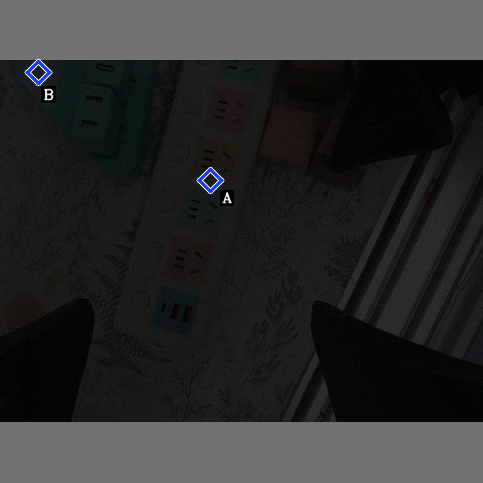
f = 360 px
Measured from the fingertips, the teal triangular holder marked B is 26.8 centimeters away.
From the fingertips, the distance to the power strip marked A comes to 16.1 centimeters.
